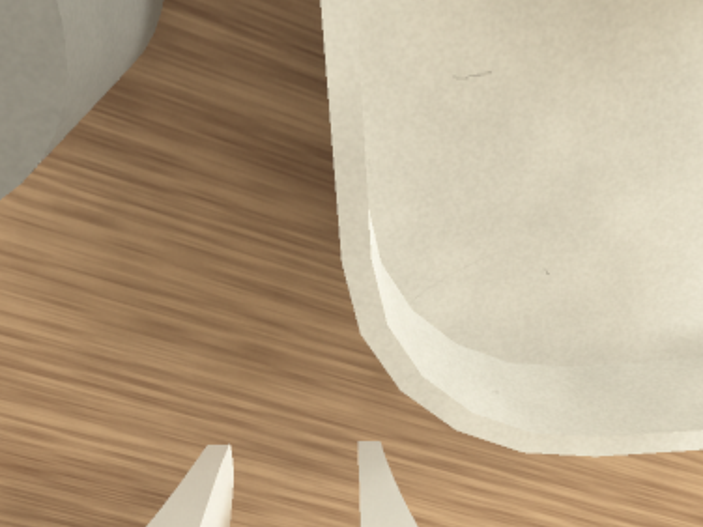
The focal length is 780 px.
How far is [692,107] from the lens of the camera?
118 millimetres

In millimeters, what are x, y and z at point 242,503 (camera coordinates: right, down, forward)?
(-22, 49, 159)

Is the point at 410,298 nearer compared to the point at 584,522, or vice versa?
the point at 410,298

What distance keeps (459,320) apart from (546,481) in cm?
4.6

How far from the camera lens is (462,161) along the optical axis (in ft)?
0.399

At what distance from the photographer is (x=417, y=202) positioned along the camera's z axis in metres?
0.125

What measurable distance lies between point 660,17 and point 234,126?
65 millimetres

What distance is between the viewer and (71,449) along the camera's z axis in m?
0.152

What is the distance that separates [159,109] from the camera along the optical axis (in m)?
0.120

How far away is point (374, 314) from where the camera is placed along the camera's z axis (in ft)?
0.369

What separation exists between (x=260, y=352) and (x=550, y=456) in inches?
2.44

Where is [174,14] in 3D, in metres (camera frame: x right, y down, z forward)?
(-0.026, -0.036, 0.114)

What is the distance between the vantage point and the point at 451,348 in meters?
0.135

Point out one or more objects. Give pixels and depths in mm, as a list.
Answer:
- cylinder (6,42): 71 mm

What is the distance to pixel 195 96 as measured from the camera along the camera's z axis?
11.9 centimetres

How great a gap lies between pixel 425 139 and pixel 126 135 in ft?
0.153
